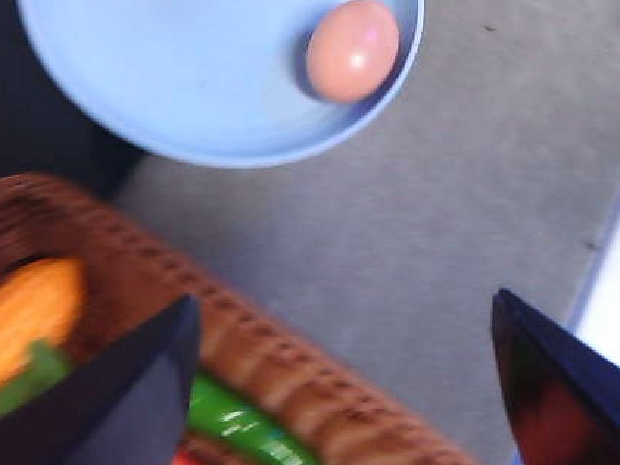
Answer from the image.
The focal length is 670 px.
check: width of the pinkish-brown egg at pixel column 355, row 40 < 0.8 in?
no
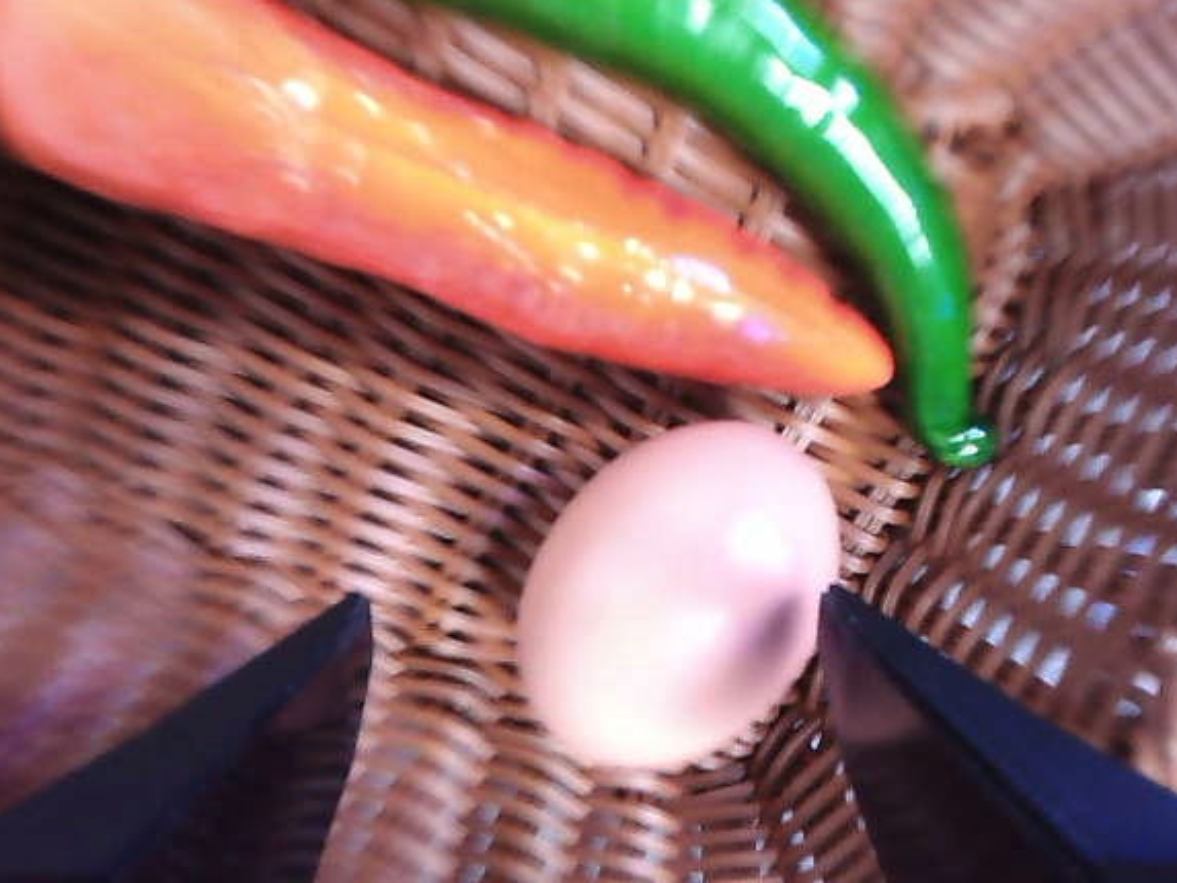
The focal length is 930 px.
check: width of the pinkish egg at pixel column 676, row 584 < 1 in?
no
